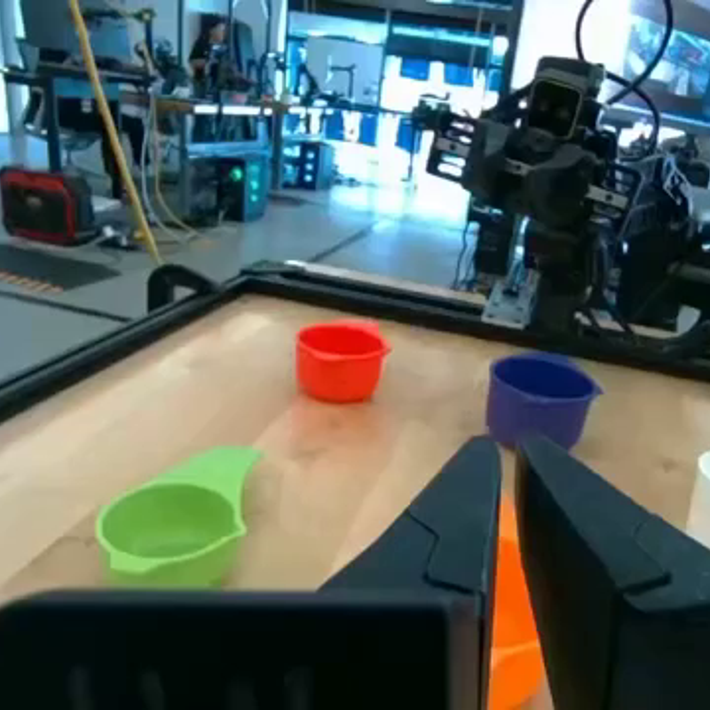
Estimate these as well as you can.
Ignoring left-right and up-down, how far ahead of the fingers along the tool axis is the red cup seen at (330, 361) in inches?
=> 14.9 inches ahead.
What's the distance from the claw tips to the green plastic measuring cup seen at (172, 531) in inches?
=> The green plastic measuring cup seen at (172, 531) is 11.2 inches away.
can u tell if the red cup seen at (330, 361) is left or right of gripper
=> Going by the photo, left.
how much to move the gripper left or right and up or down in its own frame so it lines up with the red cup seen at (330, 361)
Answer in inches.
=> In the tool frame, pointing the fingers straight at the red cup seen at (330, 361) calls for a shift of 4.1 inches left and 4.6 inches down.
